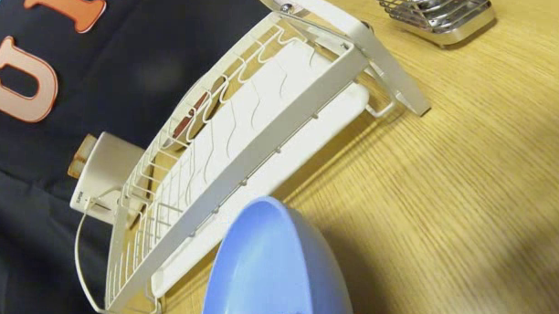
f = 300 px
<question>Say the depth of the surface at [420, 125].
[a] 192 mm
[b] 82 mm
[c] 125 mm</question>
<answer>a</answer>
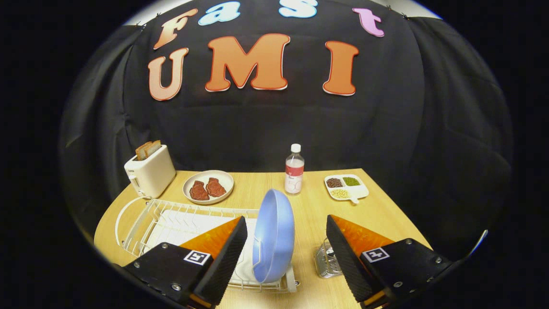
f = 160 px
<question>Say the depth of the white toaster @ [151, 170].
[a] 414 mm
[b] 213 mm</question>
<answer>a</answer>
